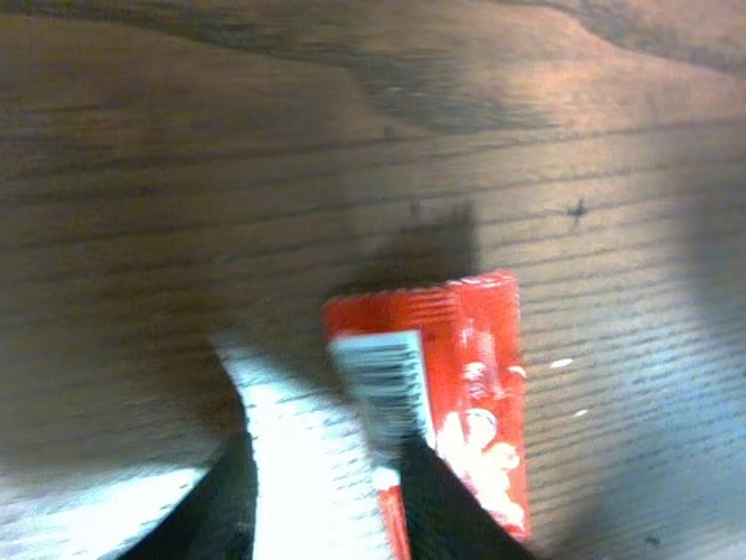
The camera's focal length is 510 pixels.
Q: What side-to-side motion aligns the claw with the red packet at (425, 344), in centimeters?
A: Roughly 1.8 cm right.
